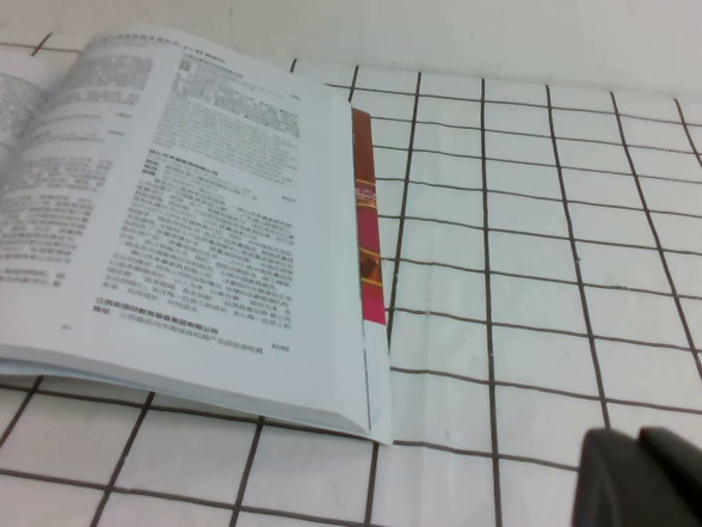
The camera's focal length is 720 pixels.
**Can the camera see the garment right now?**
No.

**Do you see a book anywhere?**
Yes.

